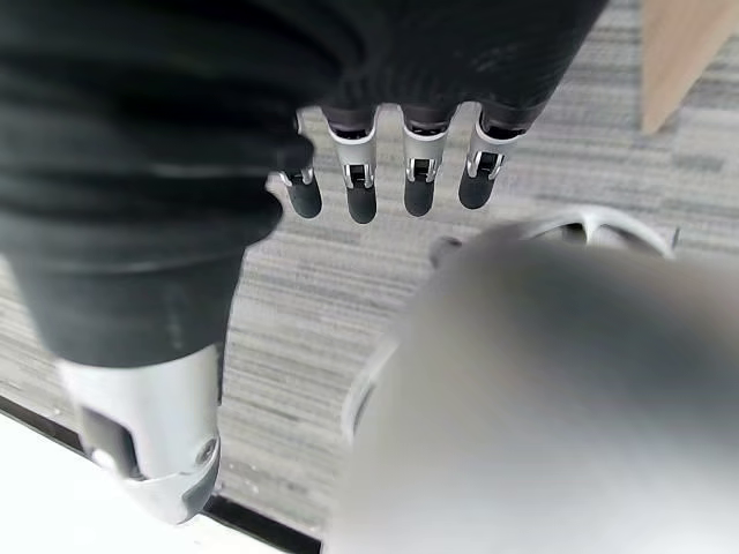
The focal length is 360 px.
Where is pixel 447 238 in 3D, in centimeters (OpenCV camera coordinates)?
(15.3, -8.9, 57.3)

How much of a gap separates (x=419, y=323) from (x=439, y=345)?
17 millimetres

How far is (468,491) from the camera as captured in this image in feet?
0.327

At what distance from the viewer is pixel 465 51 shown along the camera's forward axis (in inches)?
2.41

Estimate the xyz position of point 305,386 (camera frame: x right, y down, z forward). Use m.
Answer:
(-0.078, 0.157, 0.626)

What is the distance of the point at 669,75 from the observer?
453 millimetres

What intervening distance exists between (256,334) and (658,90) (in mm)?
696

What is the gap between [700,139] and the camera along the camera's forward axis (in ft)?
1.553

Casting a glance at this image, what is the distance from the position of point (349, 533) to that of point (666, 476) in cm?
8.7

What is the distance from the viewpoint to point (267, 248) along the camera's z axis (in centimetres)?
67.0

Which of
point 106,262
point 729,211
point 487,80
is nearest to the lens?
point 106,262

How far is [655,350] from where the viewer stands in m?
0.113

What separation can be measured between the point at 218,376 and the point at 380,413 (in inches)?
1.61

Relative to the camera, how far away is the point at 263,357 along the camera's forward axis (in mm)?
654

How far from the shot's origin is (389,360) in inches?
4.43

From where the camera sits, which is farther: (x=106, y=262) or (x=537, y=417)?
(x=537, y=417)

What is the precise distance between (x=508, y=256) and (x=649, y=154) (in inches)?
21.69

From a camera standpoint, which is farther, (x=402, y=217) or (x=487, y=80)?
(x=402, y=217)

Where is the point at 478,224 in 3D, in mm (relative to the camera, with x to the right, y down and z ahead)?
(198, -109, 561)

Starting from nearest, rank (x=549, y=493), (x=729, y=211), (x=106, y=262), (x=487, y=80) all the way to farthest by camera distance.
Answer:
(x=106, y=262) → (x=487, y=80) → (x=549, y=493) → (x=729, y=211)

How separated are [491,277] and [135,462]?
101 millimetres

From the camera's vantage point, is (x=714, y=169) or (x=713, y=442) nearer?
(x=713, y=442)

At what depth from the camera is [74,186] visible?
44 millimetres
